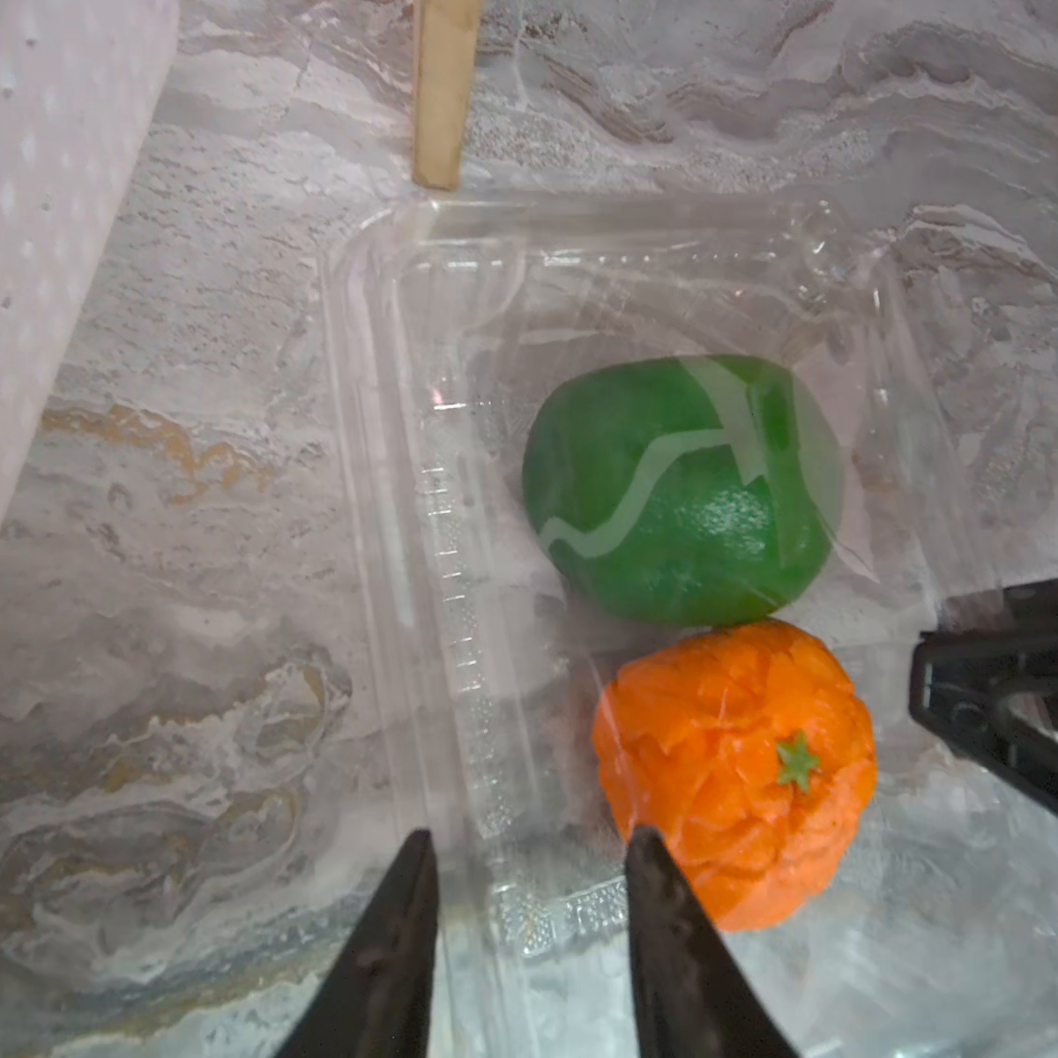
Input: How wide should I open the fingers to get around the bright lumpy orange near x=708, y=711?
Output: It's about 58 mm across.
